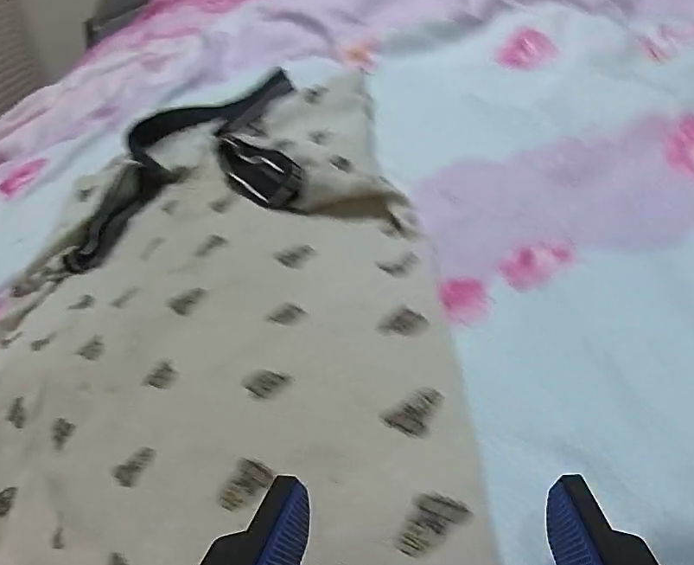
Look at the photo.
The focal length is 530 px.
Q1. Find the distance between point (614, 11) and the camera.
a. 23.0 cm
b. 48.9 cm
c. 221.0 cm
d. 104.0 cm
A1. b

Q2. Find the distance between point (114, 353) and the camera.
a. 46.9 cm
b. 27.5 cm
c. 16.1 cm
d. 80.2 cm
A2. b

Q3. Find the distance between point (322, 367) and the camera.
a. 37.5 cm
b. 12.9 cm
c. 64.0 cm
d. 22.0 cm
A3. d

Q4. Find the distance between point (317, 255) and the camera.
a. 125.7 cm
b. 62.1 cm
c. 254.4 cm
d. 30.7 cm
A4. d

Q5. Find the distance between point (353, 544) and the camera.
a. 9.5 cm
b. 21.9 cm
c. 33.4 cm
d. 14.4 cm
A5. d

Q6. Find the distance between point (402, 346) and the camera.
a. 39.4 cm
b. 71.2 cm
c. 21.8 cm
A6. c

